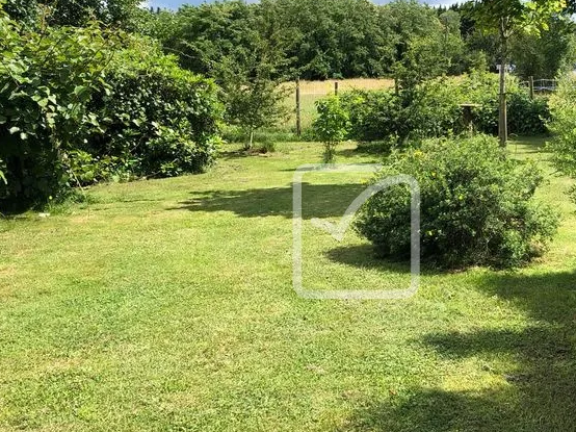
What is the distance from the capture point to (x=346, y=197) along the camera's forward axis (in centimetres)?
1020

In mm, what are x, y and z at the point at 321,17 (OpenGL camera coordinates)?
(2224, 12696, -41277)

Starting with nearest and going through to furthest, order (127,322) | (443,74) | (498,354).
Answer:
(498,354) → (127,322) → (443,74)

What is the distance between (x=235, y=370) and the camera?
399 cm

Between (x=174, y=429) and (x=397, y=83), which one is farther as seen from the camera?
(x=397, y=83)

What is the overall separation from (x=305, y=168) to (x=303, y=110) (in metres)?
13.1

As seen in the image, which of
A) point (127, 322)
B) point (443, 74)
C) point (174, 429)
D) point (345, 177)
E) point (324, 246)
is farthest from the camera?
point (443, 74)

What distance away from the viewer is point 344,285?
5.56m

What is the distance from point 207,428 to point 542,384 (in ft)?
6.12

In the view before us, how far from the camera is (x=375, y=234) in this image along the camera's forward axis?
21.0 ft

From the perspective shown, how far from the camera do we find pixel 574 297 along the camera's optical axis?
4.90 m

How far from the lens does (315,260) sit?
6.44 metres

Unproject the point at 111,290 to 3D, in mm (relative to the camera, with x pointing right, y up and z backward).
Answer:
(-1510, -651, -5740)

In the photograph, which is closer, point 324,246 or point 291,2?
point 324,246

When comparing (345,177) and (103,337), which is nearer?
(103,337)

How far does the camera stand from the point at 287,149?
19.4 m

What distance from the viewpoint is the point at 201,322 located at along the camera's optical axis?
487cm

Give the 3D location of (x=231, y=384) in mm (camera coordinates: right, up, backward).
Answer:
(-325, -986, -3791)

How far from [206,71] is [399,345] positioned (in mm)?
24352

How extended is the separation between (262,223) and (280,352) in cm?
434

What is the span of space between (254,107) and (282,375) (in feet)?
46.9

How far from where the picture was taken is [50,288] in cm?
589

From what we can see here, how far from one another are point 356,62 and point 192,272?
119 feet
